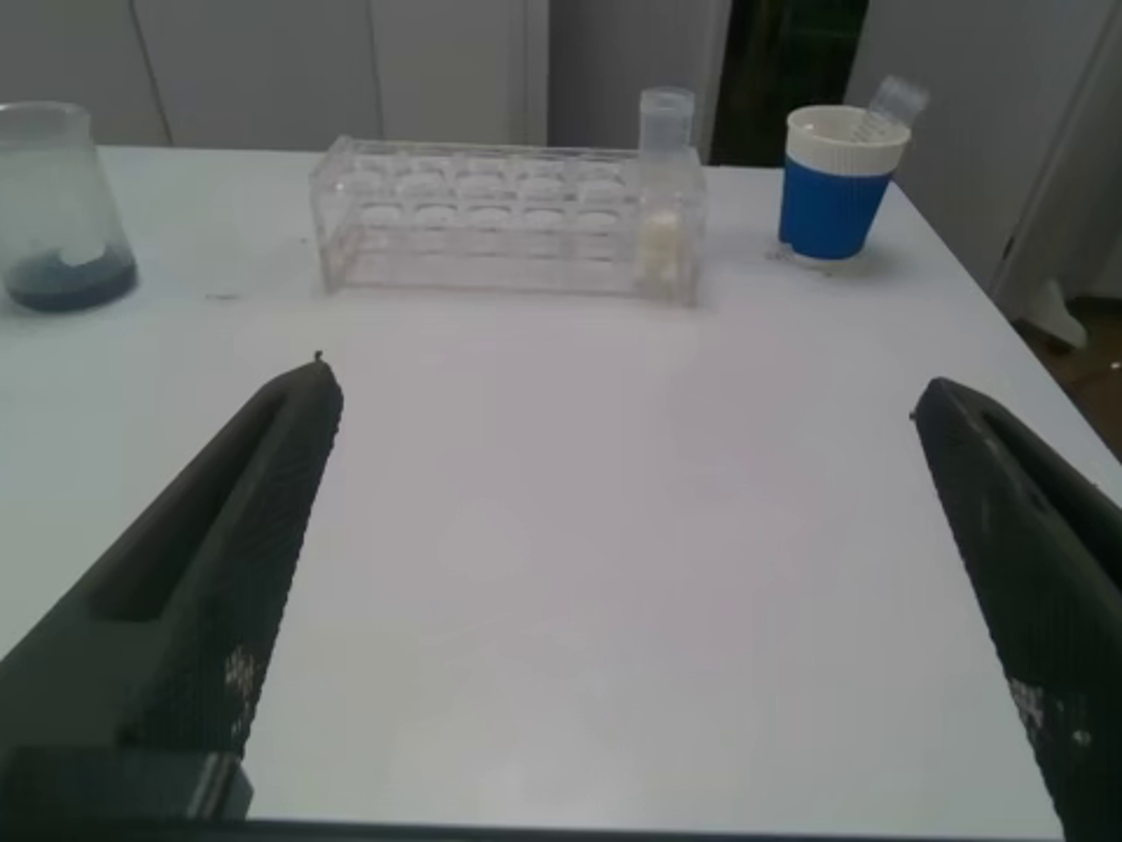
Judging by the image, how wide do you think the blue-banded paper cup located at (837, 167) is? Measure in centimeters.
6 centimeters
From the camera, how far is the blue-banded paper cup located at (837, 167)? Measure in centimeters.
47 centimeters
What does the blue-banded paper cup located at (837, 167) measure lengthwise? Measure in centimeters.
10 centimeters
